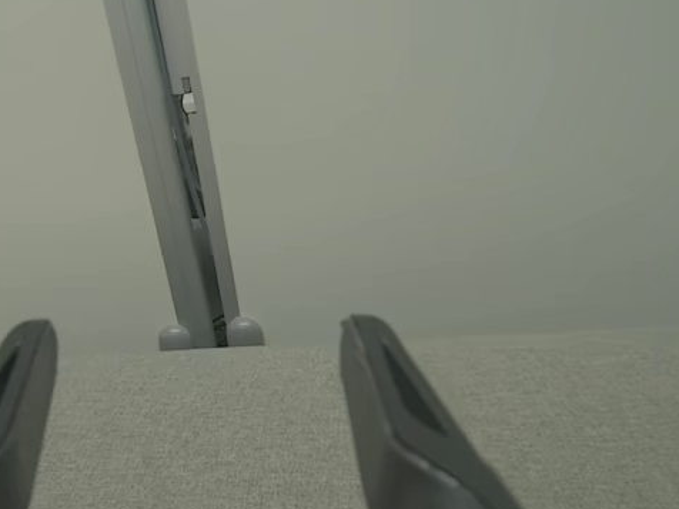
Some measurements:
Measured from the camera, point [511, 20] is 60.7 cm away.
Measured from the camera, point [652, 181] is 66.3 cm away.
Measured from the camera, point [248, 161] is 66.6 cm away.
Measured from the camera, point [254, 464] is 33.1 cm away.
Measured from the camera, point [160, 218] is 69.1 cm away.
